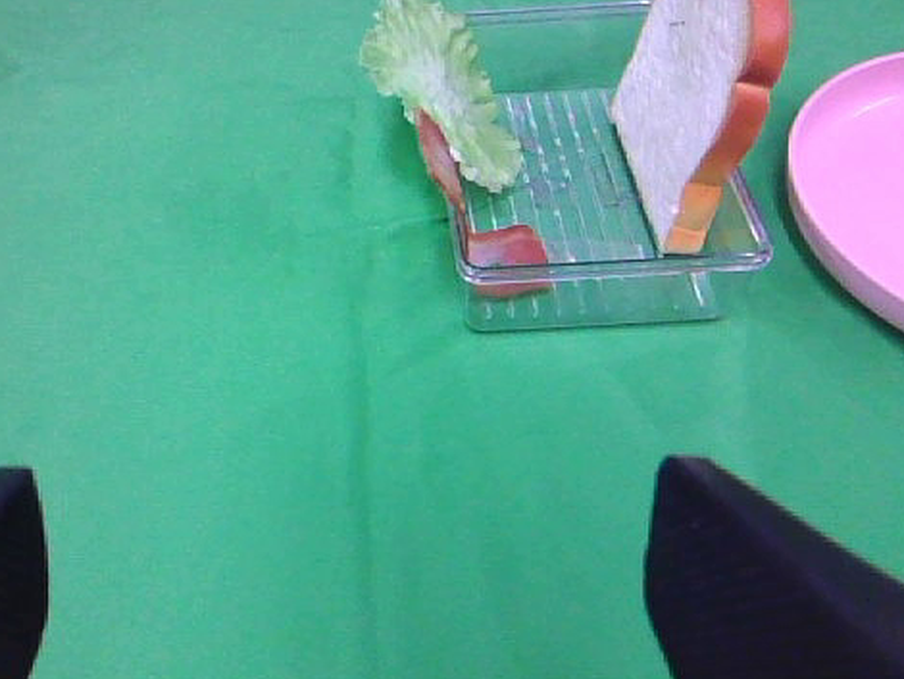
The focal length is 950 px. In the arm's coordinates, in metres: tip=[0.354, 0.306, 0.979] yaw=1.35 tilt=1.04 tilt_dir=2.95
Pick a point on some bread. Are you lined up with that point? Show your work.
Bread: pixel (689, 104)
Where the gripper would land if lowered straight down: below the image
Gap right in the image: about 0.153 m
Gap up in the image: about 0.280 m
Image right, in the arm's axes = (cos(yaw), sin(yaw)) = (cos(1.35), sin(1.35)) = (0.219, 0.976)
Image up, in the arm's axes = (-sin(yaw), cos(yaw)) = (-0.976, 0.219)
Move = gap right * image right + gap up * image up = 0.153 * (0.219, 0.976) + 0.280 * (-0.976, 0.219) = (-0.240, 0.211) m
Target = tip + move = (0.354, 0.306) + (-0.240, 0.211) = (0.114, 0.517) m
Length of the move = sqrt((-0.240)^2 + 0.211^2) = 0.320 m
Lined up (within 0.02 m)? 0.320 >= 0.02, so no
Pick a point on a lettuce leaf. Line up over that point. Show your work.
Lettuce leaf: pixel (420, 50)
Where the gripper would land if lowered straight down: below the image
Gap right in the image: about 0.035 m
Gap up in the image: about 0.336 m
Image right, in the arm's axes = (cos(yaw), sin(yaw)) = (cos(1.35), sin(1.35)) = (0.219, 0.976)
Image up, in the arm's axes = (-sin(yaw), cos(yaw)) = (-0.976, 0.219)
Move = gap right * image right + gap up * image up = 0.035 * (0.219, 0.976) + 0.336 * (-0.976, 0.219) = (-0.320, 0.108) m
Target = tip + move = (0.354, 0.306) + (-0.320, 0.108) = (0.034, 0.414) m
Length of the move = sqrt((-0.320)^2 + 0.108^2) = 0.338 m
Lined up to begin with (within 0.02 m)? 0.338 >= 0.02, so no
